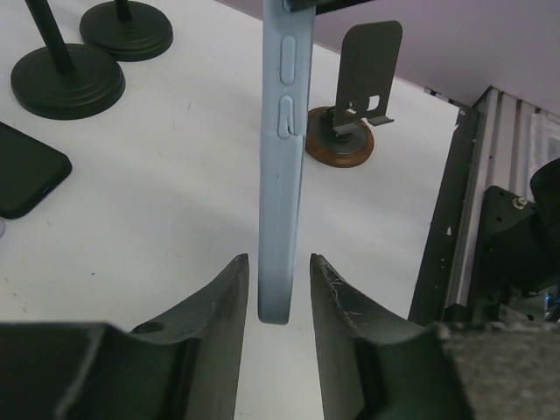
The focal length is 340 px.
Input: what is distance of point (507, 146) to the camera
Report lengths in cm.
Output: 45.9cm.
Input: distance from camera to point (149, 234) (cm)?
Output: 31.0cm.
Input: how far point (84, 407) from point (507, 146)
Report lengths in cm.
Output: 54.6cm.
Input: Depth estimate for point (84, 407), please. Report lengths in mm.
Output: 31mm.
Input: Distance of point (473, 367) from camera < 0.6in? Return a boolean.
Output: False
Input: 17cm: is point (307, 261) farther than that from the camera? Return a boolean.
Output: True
